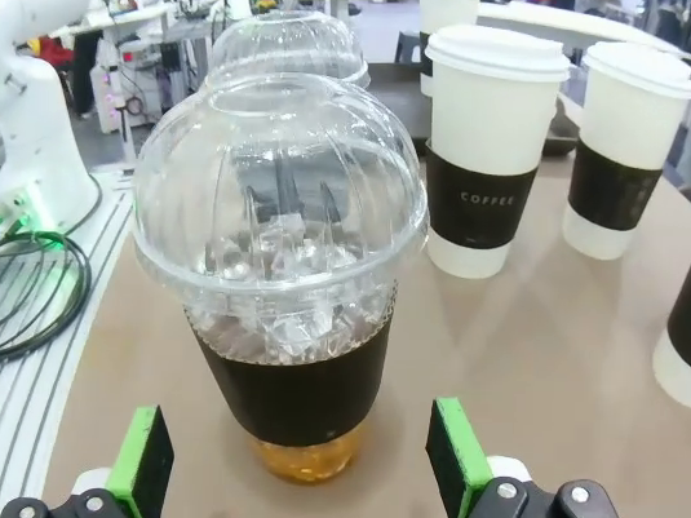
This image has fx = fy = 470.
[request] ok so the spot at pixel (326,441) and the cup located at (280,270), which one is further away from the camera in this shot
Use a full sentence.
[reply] Out of the spot at pixel (326,441) and the cup located at (280,270), the one further from the camera is the spot at pixel (326,441).
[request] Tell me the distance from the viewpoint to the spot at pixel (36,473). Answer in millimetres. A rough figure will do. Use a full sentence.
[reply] From the viewpoint of this photo, the spot at pixel (36,473) is 333 mm away.
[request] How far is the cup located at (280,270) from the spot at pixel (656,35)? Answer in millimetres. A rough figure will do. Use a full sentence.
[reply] The vector from the cup located at (280,270) to the spot at pixel (656,35) has a length of 4837 mm.
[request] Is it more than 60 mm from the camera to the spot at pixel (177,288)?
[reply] Yes
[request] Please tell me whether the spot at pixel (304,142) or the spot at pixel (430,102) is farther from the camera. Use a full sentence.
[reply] Depth comparison of the spot at pixel (304,142) and the spot at pixel (430,102): the farther is the spot at pixel (430,102).
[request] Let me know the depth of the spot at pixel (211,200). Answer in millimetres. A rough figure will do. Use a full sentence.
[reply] The z-distance from the camera to the spot at pixel (211,200) is 109 mm.
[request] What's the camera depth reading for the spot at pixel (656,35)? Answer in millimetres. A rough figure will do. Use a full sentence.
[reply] Measured from the camera, the spot at pixel (656,35) is 3334 mm away.
